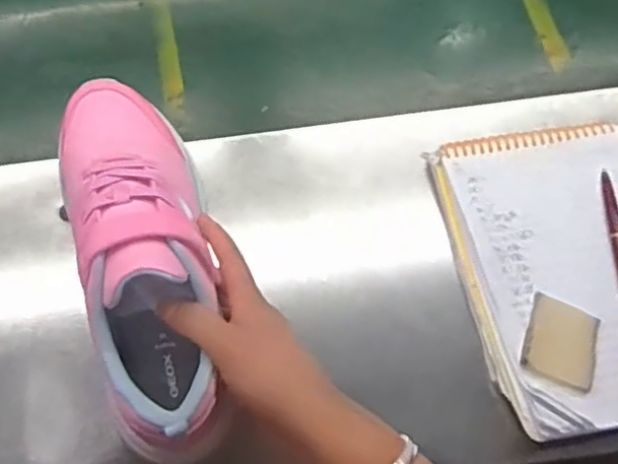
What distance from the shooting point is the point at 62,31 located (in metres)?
0.550

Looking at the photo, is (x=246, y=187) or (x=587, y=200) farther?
(x=246, y=187)

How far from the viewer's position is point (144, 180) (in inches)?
17.00

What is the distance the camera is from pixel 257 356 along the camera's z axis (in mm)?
383

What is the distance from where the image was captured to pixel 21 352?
1.538 feet

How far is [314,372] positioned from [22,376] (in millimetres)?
220

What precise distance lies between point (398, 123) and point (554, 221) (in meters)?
0.442

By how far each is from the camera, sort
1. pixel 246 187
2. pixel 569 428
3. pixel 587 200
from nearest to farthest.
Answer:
pixel 569 428
pixel 587 200
pixel 246 187

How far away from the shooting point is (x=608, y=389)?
0.519 metres

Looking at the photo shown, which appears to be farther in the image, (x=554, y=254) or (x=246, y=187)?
(x=246, y=187)

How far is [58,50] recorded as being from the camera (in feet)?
1.821

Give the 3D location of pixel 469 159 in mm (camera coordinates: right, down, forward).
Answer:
(120, -59, 556)

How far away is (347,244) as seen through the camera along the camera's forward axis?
3.423 ft

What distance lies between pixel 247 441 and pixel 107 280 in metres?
0.148

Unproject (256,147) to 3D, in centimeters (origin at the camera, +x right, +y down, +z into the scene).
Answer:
(-7.7, -12.1, 95.6)

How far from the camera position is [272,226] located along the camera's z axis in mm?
1018

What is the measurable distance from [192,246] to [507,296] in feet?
0.812

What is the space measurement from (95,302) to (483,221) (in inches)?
11.81

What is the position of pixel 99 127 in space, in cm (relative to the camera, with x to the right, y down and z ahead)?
(-15.0, -7.4, 46.1)

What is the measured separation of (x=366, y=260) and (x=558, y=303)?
527 millimetres

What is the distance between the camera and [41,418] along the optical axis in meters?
0.462

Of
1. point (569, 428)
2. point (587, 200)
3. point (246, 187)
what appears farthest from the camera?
point (246, 187)
